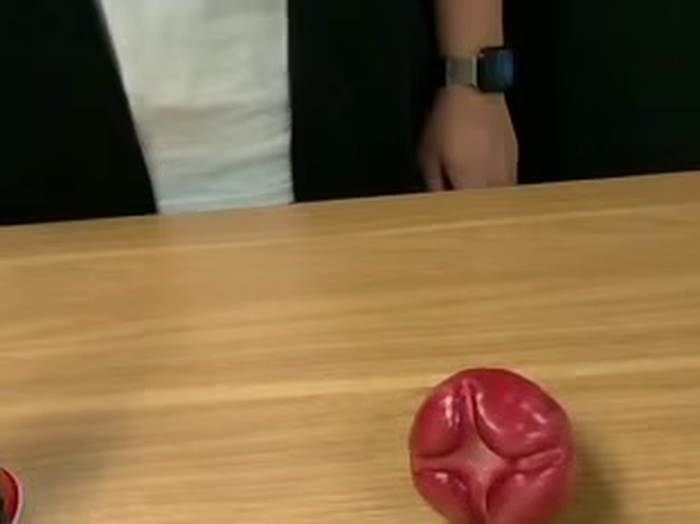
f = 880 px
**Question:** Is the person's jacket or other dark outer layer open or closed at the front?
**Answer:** It is open, with a white top showing between its sides.

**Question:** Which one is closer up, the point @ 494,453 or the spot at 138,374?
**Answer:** The point @ 494,453.

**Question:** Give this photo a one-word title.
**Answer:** Tabletop

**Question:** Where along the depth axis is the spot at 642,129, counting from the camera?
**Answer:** Approx. 864 millimetres.

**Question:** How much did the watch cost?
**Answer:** The photo doesn't show what the watch cost, so I can't tell.

